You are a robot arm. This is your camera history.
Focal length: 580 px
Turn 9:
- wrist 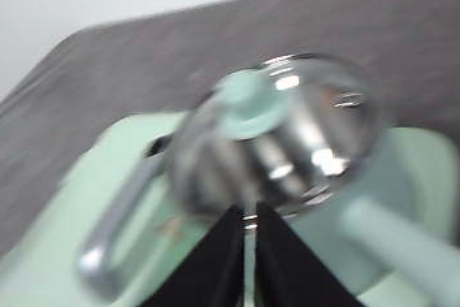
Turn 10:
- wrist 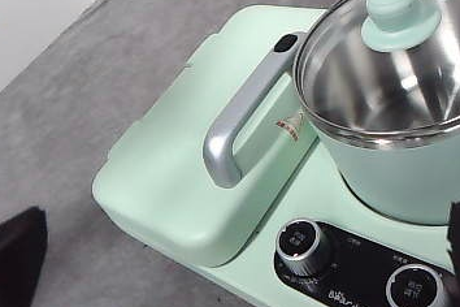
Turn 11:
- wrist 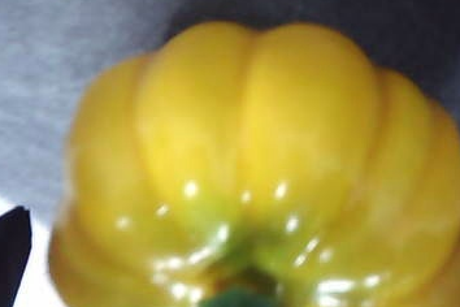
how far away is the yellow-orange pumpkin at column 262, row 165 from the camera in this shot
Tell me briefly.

Its depth is about 8.8 cm.

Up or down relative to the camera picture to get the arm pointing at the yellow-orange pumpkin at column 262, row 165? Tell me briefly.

The gripper should go up.

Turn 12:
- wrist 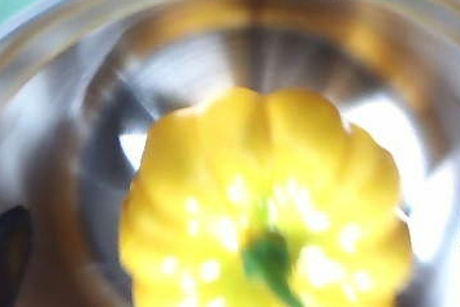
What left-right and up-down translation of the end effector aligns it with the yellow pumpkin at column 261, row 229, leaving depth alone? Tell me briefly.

The offset is 0.3 cm right and 1.1 cm down.

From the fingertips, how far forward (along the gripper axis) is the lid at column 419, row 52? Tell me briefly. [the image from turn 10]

Estimated 23.9 cm.

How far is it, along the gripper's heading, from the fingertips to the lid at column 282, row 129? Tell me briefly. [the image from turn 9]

Estimated 23.6 cm.

